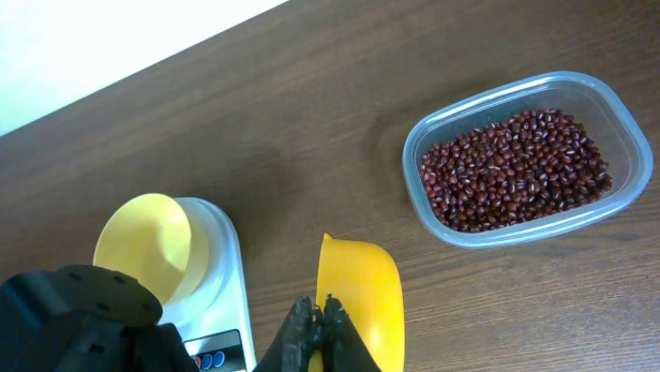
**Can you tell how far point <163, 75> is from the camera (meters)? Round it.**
Maybe 0.53 m.

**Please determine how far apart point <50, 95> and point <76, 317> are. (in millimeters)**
I get 581 mm.

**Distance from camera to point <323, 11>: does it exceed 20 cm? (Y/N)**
Y

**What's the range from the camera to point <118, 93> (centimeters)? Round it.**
55 cm, roughly.

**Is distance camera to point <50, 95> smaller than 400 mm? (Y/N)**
N

